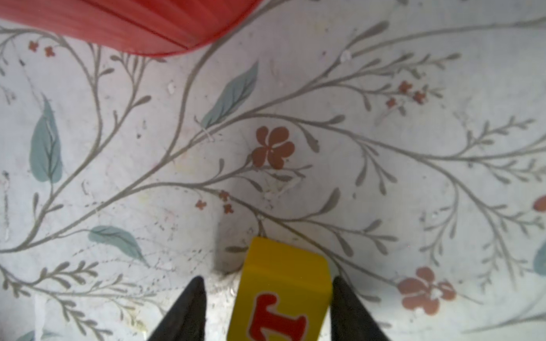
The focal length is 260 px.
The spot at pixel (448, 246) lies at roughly 0.098 meters from the camera.
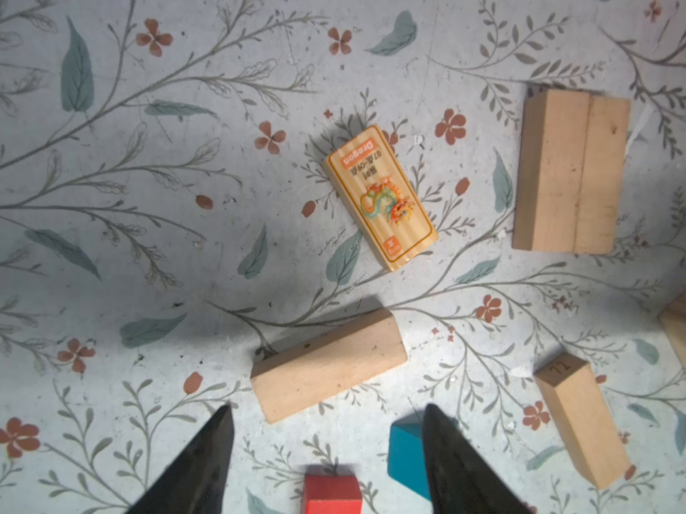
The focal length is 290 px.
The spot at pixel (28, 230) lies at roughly 0.120 meters from the camera.
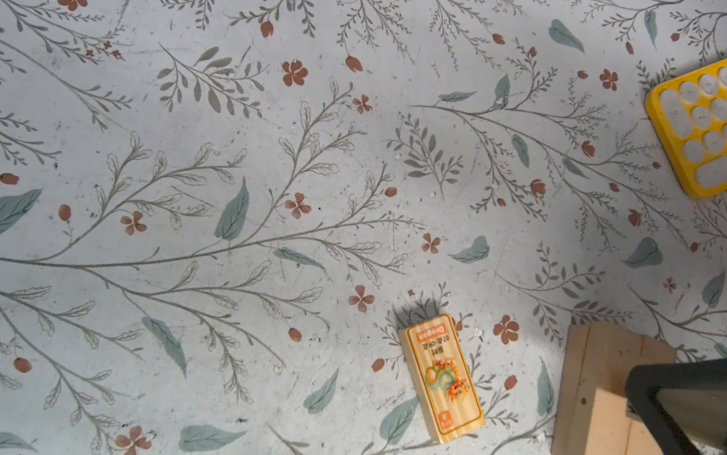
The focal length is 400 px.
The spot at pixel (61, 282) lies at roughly 0.197 meters from the camera.
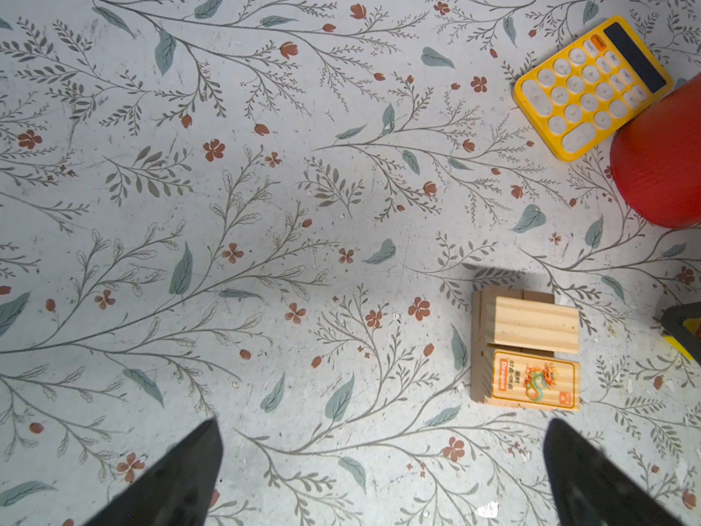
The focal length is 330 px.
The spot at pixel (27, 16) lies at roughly 0.279 meters from the camera.
